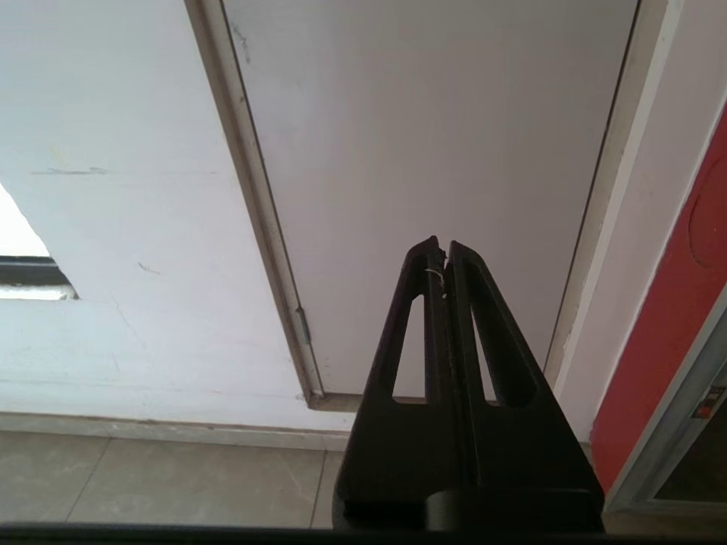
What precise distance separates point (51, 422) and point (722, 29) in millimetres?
1542

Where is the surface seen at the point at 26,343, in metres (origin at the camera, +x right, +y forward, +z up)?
(-0.703, 1.080, -0.149)

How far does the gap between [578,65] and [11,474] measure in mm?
1491

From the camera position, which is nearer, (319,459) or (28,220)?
(28,220)

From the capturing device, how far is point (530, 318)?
87.7 centimetres

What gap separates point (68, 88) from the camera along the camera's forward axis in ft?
2.200

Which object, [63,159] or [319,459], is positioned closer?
[63,159]

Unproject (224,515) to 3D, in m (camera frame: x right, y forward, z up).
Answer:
(-0.310, 1.127, -0.550)

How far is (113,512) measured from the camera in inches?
45.60

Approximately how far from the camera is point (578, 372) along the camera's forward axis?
0.913 metres

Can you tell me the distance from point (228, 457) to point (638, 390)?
0.939 meters

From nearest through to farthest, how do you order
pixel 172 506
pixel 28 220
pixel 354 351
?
1. pixel 28 220
2. pixel 354 351
3. pixel 172 506

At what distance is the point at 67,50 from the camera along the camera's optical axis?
63.7 cm

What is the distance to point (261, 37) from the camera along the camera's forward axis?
62.0cm

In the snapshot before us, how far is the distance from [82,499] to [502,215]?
45.29 inches

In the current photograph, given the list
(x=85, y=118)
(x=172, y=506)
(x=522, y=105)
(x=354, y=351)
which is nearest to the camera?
(x=522, y=105)

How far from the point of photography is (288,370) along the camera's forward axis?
1027mm

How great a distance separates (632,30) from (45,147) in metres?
0.792

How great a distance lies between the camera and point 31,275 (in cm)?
99.4

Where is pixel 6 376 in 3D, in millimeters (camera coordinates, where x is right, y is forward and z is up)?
(-811, 1181, -239)

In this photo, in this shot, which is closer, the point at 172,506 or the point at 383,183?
the point at 383,183

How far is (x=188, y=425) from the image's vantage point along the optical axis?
1218 mm

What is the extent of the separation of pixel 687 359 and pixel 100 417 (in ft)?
4.150
